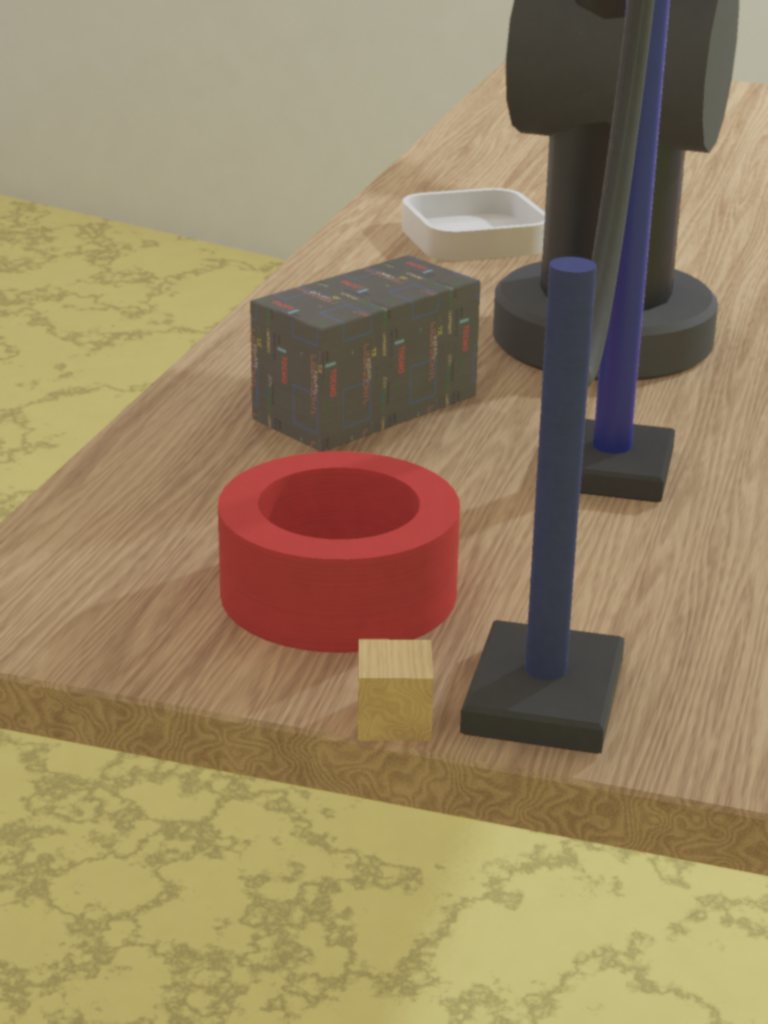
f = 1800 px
From the cube at (395, 690) to the tray at (472, 217) it is 0.717 m.
From the surface at (492, 1) to the box at (363, 350) it is 2.738 m.
From the surface at (570, 89) to the surface at (399, 822) it is 1.319 m.
From the surface at (64, 486) to the surface at (191, 864) it is 1.243 m.
From the surface at (658, 255) to the surface at (516, 682) it is 0.427 m.
In camera coordinates, the cube at (395, 690) has a depth of 0.742 m.
From where the picture was taken, the surface at (191, 864) is about 2.129 m away.
